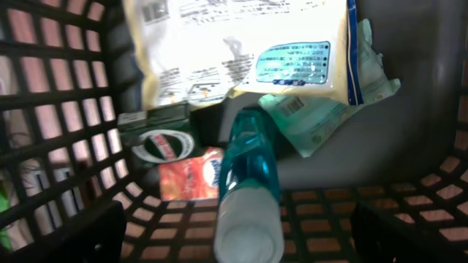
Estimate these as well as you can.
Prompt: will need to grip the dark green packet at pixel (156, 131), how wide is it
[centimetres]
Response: Just about 6.5 centimetres.

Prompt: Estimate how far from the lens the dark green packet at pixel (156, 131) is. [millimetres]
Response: Maybe 206 millimetres.

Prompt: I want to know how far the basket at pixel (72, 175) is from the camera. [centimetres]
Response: The basket at pixel (72, 175) sits about 19.5 centimetres away.

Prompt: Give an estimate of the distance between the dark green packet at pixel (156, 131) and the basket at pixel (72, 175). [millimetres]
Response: That's roughly 78 millimetres.

